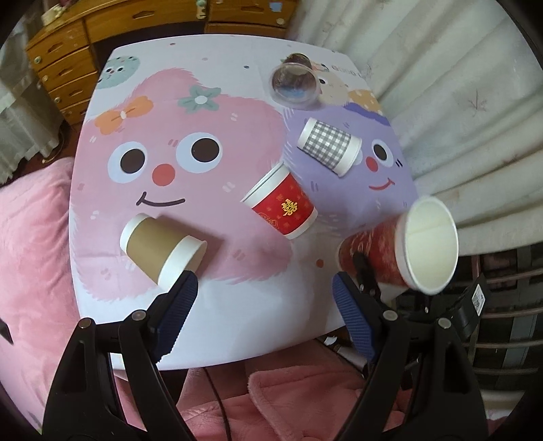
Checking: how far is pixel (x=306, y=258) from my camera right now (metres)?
0.313 metres

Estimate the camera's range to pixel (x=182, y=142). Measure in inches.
11.6 inches

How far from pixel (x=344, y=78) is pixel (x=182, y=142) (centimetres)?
50.1 centimetres

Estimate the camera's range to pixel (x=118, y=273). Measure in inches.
9.0 inches

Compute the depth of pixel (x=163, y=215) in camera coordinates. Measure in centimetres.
26.4 centimetres

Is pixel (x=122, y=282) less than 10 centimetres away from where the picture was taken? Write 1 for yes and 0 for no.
0

